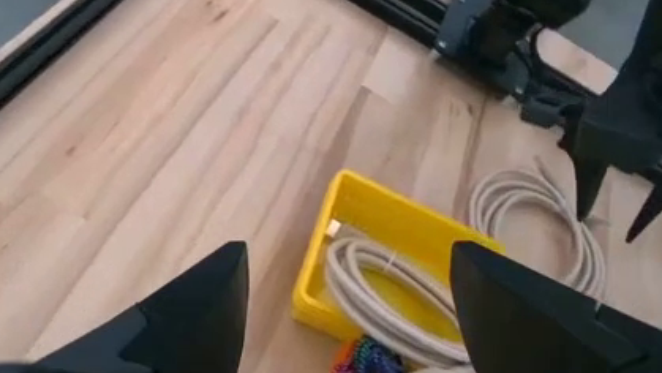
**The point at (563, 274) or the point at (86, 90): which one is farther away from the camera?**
The point at (563, 274) is deeper.

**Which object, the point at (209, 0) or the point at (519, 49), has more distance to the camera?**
It's the point at (519, 49).

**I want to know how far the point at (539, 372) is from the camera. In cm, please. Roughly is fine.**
8 centimeters or so.

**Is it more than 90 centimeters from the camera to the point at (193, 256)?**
No

